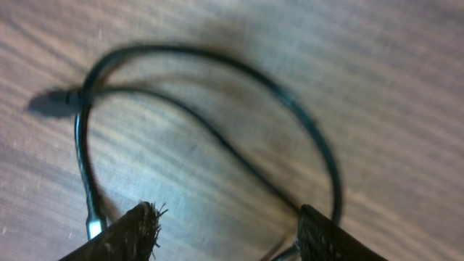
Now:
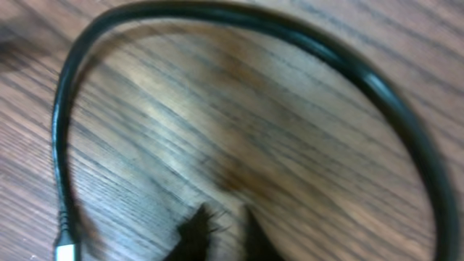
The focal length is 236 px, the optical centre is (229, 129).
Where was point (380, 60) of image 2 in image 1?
[314, 58]
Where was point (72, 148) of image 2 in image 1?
[91, 147]
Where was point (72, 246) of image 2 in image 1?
[99, 221]
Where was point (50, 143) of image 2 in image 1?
[74, 145]
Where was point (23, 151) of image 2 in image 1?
[53, 154]
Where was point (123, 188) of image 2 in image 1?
[133, 175]
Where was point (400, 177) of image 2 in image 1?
[342, 143]
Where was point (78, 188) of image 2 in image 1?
[99, 178]
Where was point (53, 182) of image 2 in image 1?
[80, 176]
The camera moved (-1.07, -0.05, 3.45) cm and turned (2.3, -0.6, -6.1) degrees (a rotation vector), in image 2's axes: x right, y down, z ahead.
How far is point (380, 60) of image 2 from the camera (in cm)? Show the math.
Same point in image 1: (314, 58)
Lens distortion: small
Without the rotation = (314, 58) rotated by (-2.3, 0.6, 6.1) degrees = (322, 77)
Disparity in x = 322 - 380 = -58 px
Pixels from centre = 322 - 229 = 93 px
Depth = (focal length * move right - pixels from centre * move ahead) / disparity = (236 * (-1.07) - 93 * 3.45) / (-58) = (-252.52 - 320.85) / (-58) = -573.37 / (-58) = 9.9 cm
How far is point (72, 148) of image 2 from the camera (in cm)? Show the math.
Same point in image 1: (91, 147)
Lens distortion: small
Without the rotation = (91, 147) rotated by (-2.3, 0.6, 6.1) degrees = (92, 142)
Disparity in x = 92 - 72 = 20 px
Pixels from centre = 92 - 229 = -137 px
Depth = (focal length * move right - pixels from centre * move ahead) / disparity = (236 * (-1.07) - (-137) * 3.45) / 20 = (-252.52 - (-472.65)) / 20 = 220.13 / 20 = 11.0 cm
